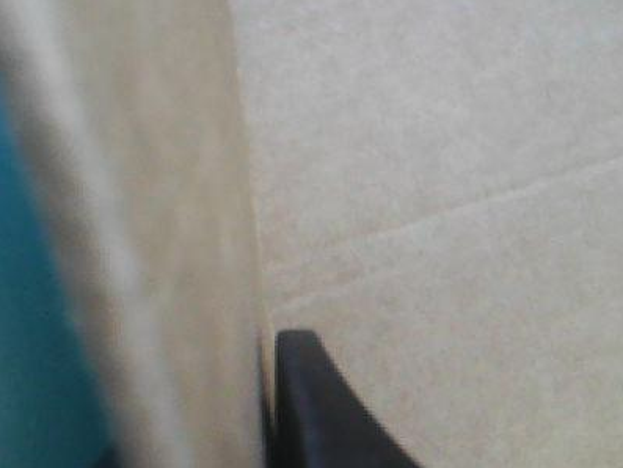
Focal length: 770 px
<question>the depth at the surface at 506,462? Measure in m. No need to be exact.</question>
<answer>Roughly 0.22 m.</answer>
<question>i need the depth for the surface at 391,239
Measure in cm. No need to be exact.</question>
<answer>Looks like 21 cm.</answer>
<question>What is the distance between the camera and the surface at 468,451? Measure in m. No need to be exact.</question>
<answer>Somewhere near 0.22 m.</answer>
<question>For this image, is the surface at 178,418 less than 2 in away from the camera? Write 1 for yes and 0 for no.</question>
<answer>0</answer>
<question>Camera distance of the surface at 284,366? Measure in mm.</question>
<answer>It's 103 mm away.</answer>
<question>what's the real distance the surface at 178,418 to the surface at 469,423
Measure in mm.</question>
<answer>roughly 145 mm</answer>
